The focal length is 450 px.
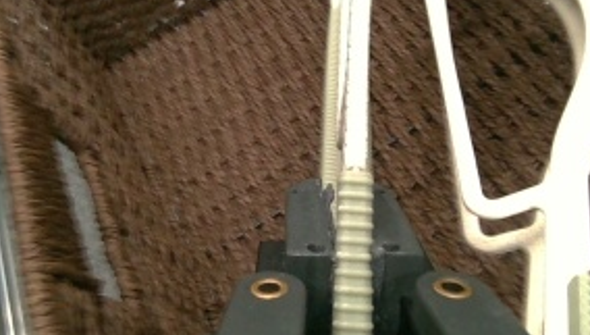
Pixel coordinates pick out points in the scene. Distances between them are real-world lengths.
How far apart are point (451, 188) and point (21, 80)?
196mm

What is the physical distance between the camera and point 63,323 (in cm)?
11.2

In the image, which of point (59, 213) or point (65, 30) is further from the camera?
point (65, 30)

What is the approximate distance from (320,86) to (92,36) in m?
0.163

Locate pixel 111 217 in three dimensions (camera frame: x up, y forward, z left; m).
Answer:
(-0.021, 0.185, 0.077)

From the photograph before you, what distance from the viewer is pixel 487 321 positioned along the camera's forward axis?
65 mm

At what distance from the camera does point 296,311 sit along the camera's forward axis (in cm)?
6.8

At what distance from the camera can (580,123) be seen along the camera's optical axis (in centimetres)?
11.4

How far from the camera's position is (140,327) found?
15.4 cm

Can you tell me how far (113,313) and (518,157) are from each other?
0.195 meters

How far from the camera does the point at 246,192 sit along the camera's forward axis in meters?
0.254

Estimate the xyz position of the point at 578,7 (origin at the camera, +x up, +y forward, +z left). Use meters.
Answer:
(0.048, 0.138, -0.085)

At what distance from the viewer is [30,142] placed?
0.150 meters

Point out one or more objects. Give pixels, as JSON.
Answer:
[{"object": "cream hanger", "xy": [354, 286]}]

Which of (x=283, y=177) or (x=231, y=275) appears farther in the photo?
(x=283, y=177)

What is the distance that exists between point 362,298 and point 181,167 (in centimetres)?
21.1

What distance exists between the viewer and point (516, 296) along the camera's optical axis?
0.638 ft

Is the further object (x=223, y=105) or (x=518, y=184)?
(x=223, y=105)
